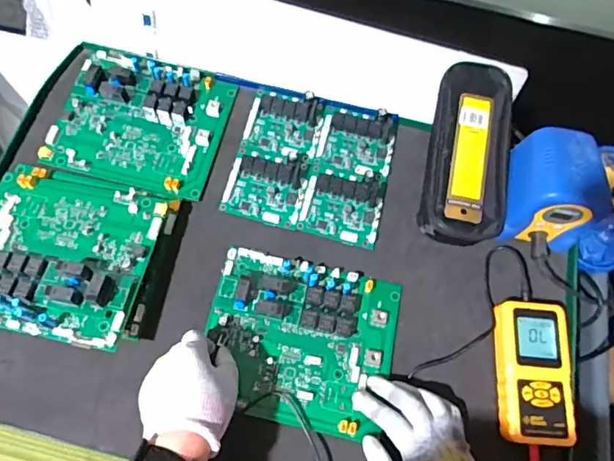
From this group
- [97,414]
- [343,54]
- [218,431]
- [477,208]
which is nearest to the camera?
[218,431]

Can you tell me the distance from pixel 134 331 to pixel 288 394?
0.18 m

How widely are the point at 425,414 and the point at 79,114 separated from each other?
0.53 metres

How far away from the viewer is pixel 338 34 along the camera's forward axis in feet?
2.98

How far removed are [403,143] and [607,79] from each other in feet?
1.99

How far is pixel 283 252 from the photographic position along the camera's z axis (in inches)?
21.81

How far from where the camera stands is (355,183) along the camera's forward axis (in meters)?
0.58

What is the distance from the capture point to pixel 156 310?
52.0 centimetres

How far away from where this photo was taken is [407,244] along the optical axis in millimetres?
577

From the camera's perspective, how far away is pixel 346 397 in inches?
19.57

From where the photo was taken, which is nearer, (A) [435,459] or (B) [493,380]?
(A) [435,459]

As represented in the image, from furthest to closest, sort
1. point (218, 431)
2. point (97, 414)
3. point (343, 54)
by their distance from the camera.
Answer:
point (343, 54) > point (97, 414) > point (218, 431)

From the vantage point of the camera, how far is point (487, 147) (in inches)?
22.83

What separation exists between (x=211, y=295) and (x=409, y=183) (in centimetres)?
27.8

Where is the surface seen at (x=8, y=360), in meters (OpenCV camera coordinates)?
(-0.312, 0.136, 0.490)

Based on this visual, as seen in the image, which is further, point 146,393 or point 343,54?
point 343,54

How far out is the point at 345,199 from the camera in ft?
1.92

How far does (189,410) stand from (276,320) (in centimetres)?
15.1

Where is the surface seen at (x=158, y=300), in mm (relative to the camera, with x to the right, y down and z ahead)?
(-164, 77, 523)

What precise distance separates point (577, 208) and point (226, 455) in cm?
43.8

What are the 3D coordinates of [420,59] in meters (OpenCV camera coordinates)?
(0.205, -0.308, 0.880)

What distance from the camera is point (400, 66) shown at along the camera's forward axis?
35.32 inches

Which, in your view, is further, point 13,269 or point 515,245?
point 515,245
